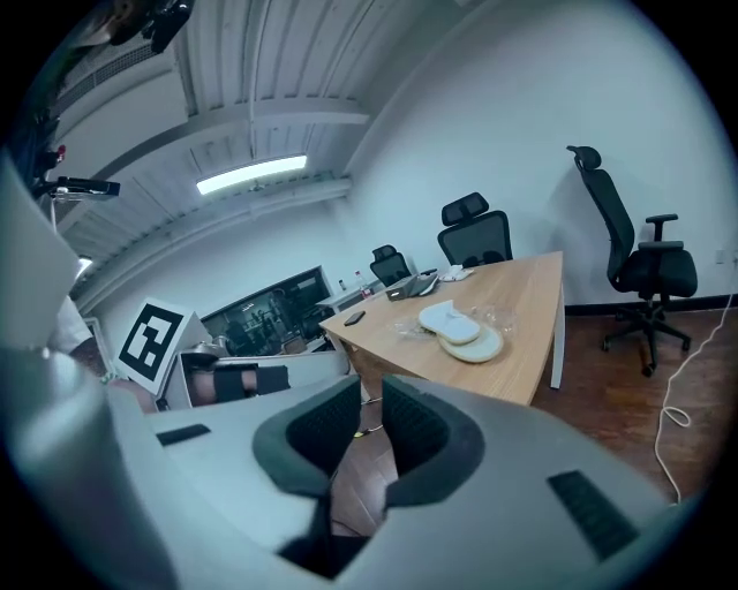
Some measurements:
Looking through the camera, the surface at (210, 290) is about 2354 mm away.
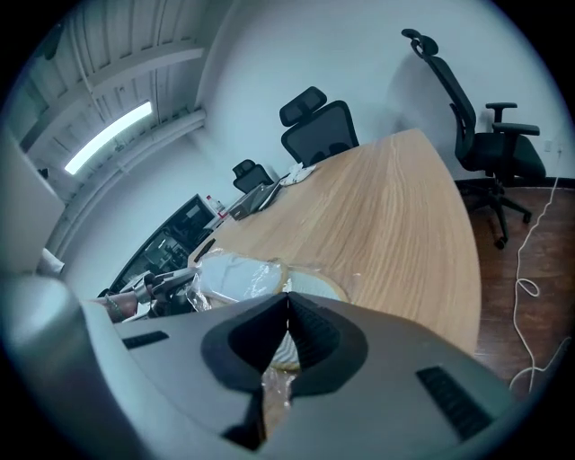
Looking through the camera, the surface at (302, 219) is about 282 mm away.
